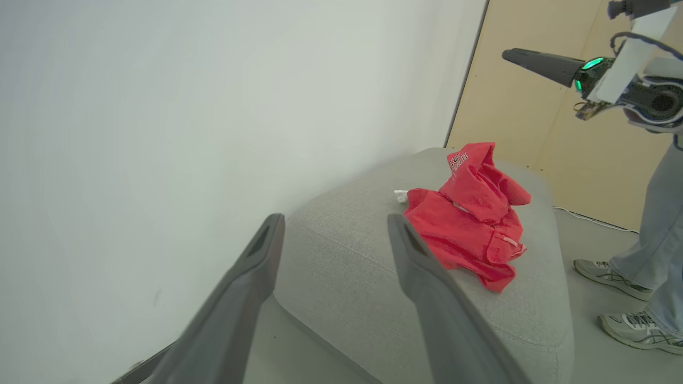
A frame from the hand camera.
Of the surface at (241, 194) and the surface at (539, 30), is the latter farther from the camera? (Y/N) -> Y.
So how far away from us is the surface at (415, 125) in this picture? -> ~1.21 m.
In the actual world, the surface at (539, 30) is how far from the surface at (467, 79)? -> ~0.42 m.
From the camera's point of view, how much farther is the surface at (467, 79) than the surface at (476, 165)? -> ~1.15 m.
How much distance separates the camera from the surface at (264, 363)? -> ~0.56 m.
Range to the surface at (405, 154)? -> ~1.23 m.
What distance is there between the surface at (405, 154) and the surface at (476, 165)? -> ~0.82 m.
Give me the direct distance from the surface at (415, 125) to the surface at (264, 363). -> ~1.07 m.
